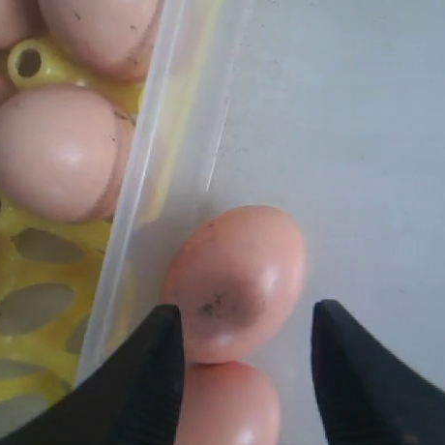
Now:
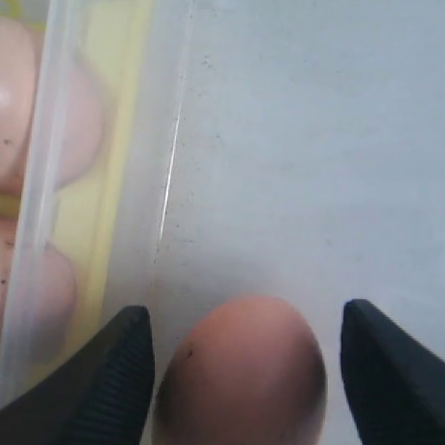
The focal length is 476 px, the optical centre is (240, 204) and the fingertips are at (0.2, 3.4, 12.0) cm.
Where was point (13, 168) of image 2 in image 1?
[132, 52]
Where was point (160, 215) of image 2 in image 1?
[220, 125]
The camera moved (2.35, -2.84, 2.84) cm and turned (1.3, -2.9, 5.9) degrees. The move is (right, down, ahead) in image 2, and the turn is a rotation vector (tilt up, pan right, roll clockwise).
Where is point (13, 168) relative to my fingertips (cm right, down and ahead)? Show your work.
Match in image 1: (132, 52)
Lens distortion: small
Without the rotation = (132, 52) rotated by (-1.3, 2.9, -5.9) degrees = (143, 76)
Shift in x = 143 - 13 = 130 px
Pixels from centre = 143 - 240 = -97 px
Depth = (focal length * move right - pixels from centre * move ahead) / shift = (476 * 2.35 - (-97) * 2.84) / 130 = (1118.6 - (-275.48)) / 130 = 1394.08 / 130 = 10.7 cm
Right of the camera = (x - centre x) * depth / focal length = (13 - 240) * 10.7 / 476 = -5.1 cm
Down from the camera = (y - centre y) * depth / focal length = (168 - 204) * 10.7 / 476 = -0.8 cm
Offset = (right, down, depth) - fingertips = (-5.1, -0.8, 10.7) - (0.2, 3.4, 12.0) = (-5.3, -4.2, -1.3) cm
Is that point where the fingertips would close? no
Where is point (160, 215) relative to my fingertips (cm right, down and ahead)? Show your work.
Match in image 1: (220, 125)
Lens distortion: small
Without the rotation = (220, 125) rotated by (-1.3, 2.9, -5.9) degrees = (237, 137)
Shift in y = 137 - 215 = -78 px
Pixels from centre = 137 - 204 = -67 px
Depth = (focal length * move down - pixels from centre * move ahead) / shift = (476 * (-2.84) - (-67) * 2.84) / (-78) = (-1351.84 - (-190.28)) / (-78) = -1161.56 / (-78) = 14.9 cm
Right of the camera = (x - centre x) * depth / focal length = (160 - 240) * 14.9 / 476 = -2.5 cm
Down from the camera = (y - centre y) * depth / focal length = (215 - 204) * 14.9 / 476 = 0.3 cm
Offset = (right, down, depth) - fingertips = (-2.5, 0.3, 14.9) - (0.2, 3.4, 12.0) = (-2.7, -3.1, 2.9) cm
Is that point where the fingertips would close? no
